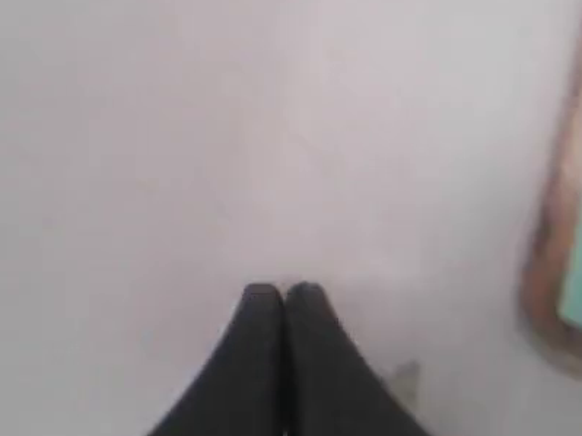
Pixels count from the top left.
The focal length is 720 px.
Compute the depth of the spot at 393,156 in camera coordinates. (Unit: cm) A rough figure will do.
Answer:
15 cm
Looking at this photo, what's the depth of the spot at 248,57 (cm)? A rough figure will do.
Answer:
12 cm
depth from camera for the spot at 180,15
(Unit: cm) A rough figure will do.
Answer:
11 cm
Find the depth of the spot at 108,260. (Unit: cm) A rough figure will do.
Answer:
12 cm
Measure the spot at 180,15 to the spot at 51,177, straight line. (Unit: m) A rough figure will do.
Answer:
0.03 m
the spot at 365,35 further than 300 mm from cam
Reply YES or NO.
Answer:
NO
